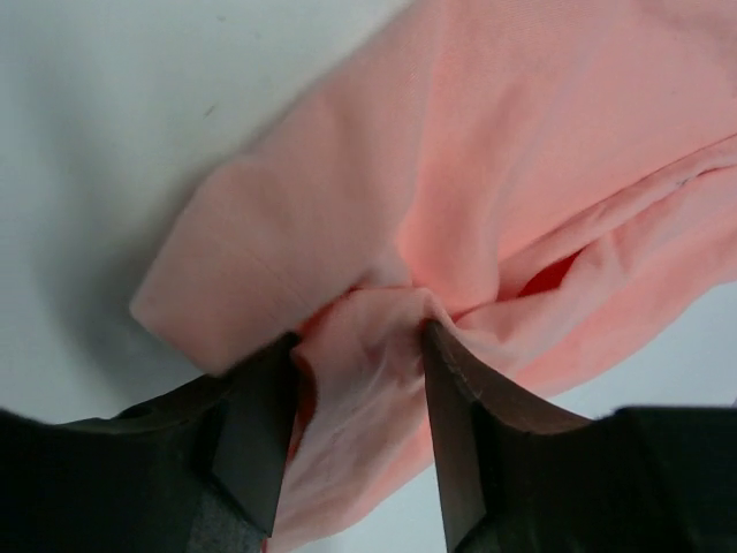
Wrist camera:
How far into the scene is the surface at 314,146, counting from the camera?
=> 0.111 metres
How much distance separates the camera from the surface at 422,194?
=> 0.140 metres
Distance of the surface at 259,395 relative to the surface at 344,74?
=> 0.079 metres
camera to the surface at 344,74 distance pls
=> 0.111 metres
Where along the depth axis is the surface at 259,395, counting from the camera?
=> 0.098 metres
